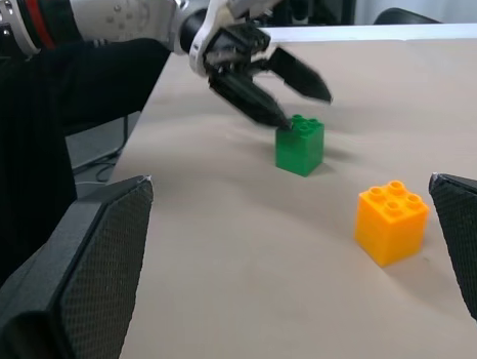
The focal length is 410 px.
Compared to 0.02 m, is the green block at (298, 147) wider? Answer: Yes
